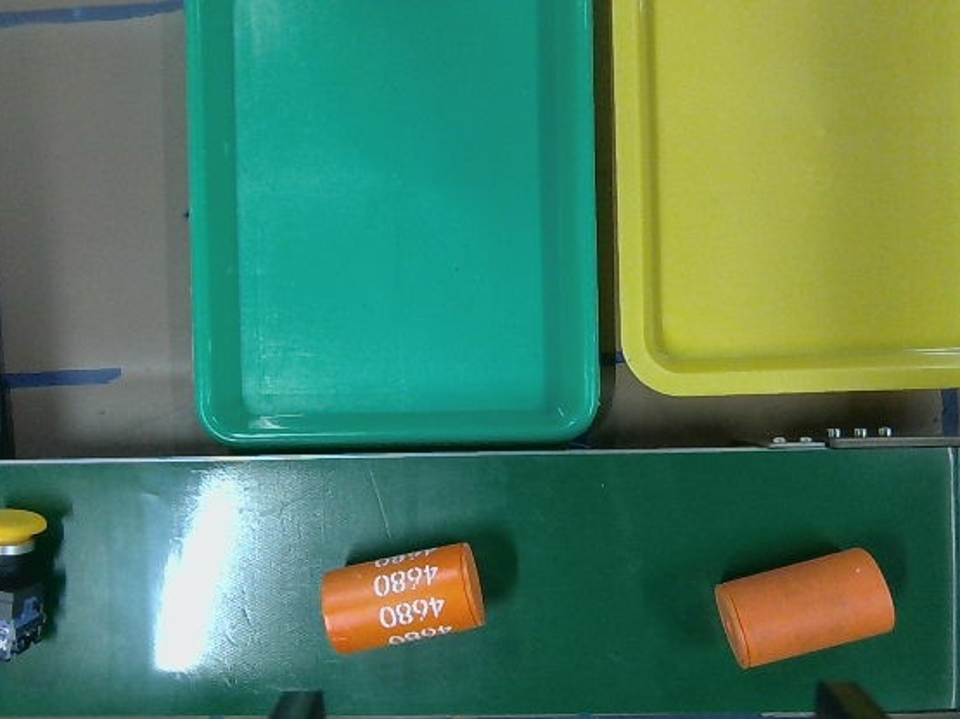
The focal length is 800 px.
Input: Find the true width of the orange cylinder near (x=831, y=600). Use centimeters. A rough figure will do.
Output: Around 5 centimeters.
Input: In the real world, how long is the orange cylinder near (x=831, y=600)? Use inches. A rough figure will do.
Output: Around 4 inches.
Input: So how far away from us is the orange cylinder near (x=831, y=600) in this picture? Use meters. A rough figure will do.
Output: Around 0.43 meters.
